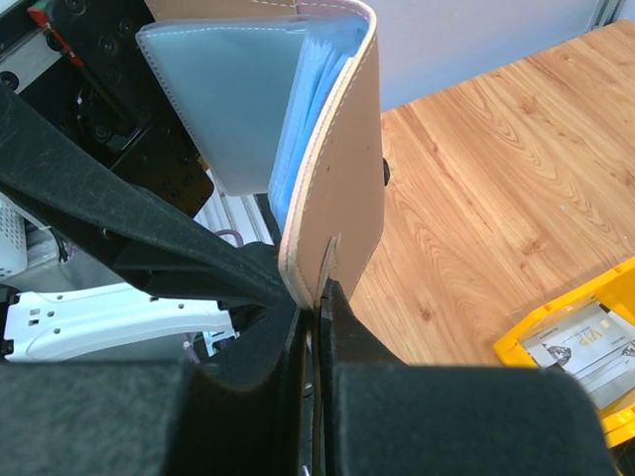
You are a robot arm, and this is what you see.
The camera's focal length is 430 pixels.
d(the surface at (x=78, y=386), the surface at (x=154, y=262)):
139mm
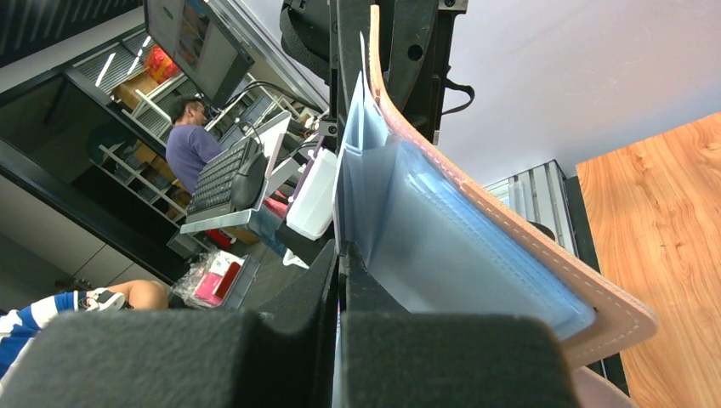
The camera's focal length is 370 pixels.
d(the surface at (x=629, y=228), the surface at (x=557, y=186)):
155mm
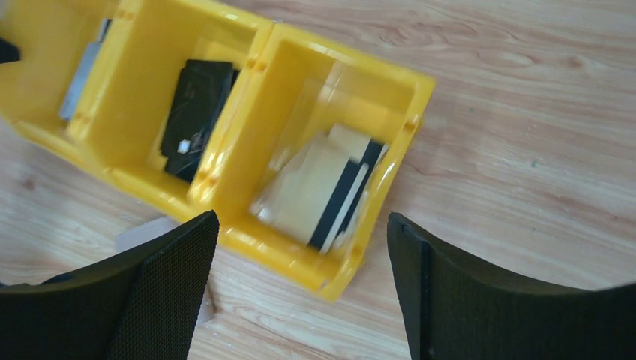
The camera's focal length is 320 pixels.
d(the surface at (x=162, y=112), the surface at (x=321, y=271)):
208mm
